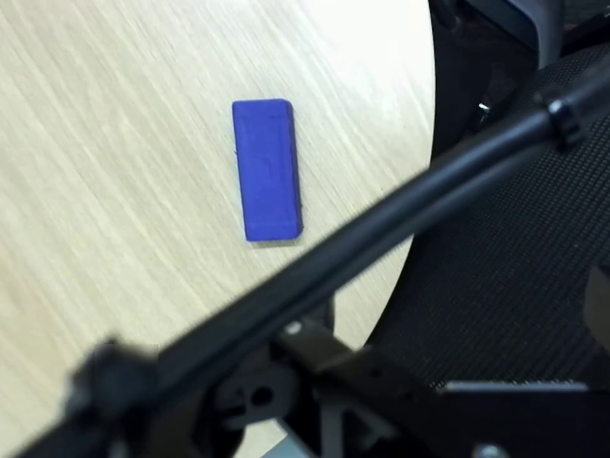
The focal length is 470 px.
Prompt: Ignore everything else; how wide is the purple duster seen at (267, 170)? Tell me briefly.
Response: 53 mm

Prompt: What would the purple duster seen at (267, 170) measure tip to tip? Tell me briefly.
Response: Estimated 125 mm.

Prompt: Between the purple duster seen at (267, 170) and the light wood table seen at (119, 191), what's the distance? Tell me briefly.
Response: About 147 mm.

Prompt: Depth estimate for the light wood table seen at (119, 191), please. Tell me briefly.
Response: Roughly 438 mm from the viewpoint.

